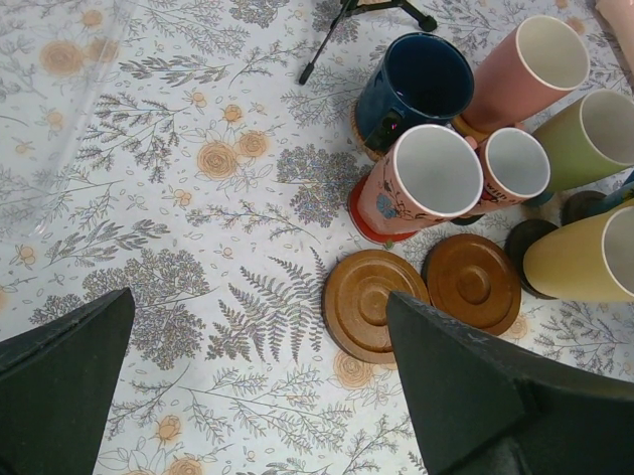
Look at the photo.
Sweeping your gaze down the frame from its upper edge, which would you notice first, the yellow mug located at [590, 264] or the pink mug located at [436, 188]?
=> the pink mug
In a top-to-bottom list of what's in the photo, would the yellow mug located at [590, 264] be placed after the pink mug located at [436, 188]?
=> yes
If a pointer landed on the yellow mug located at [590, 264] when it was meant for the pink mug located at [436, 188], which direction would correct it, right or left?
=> left
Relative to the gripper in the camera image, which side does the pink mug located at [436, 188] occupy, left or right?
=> right
